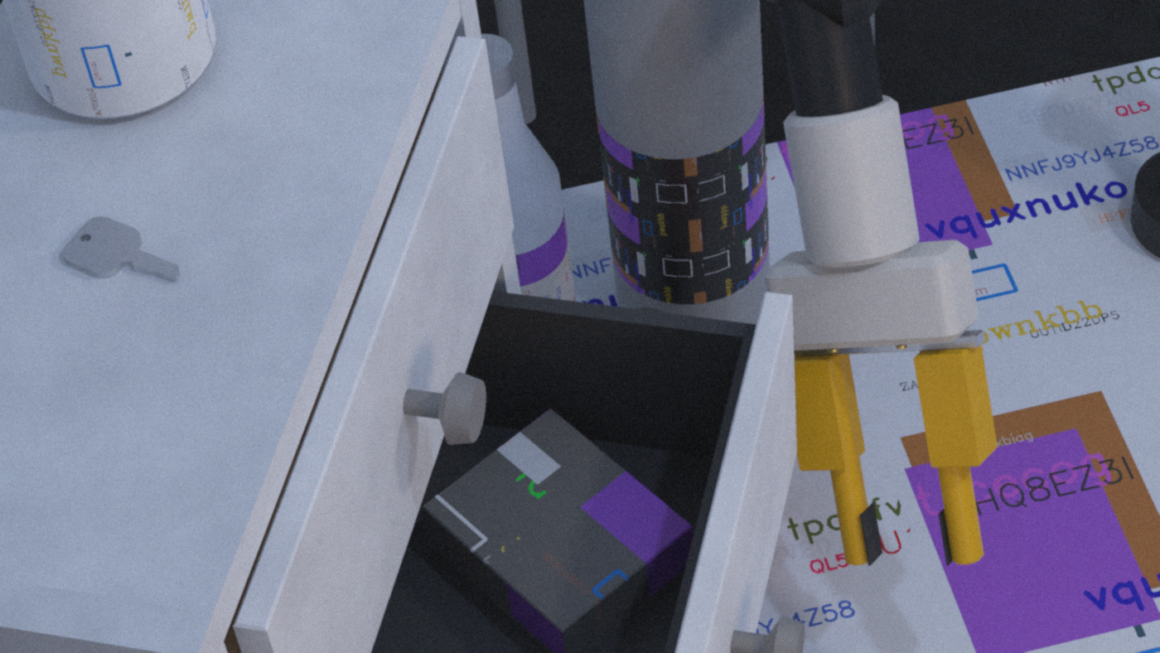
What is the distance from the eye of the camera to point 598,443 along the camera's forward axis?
1190mm

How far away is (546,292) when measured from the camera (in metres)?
1.354

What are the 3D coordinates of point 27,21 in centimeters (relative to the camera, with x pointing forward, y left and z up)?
(94.0, 20.4, 11.3)

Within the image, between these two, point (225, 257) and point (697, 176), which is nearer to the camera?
point (225, 257)

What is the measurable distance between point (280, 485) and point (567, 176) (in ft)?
6.411

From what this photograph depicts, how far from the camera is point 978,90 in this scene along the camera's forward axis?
9.336ft

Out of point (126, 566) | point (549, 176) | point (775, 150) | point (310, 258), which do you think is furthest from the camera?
point (775, 150)

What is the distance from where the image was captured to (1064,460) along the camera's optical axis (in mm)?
1352

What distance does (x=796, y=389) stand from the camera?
3.921 ft

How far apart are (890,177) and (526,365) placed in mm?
185

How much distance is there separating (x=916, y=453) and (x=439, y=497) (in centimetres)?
33.1

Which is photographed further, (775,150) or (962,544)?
(775,150)

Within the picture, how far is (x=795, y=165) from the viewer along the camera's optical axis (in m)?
1.155

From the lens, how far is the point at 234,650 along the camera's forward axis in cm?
86.3

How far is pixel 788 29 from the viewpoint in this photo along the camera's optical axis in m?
1.139

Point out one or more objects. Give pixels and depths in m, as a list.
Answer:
- key [113, 251]: 0.926 m

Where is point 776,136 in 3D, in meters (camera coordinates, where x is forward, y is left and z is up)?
(2.826, -0.219, 0.211)

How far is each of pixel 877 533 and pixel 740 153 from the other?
0.221m
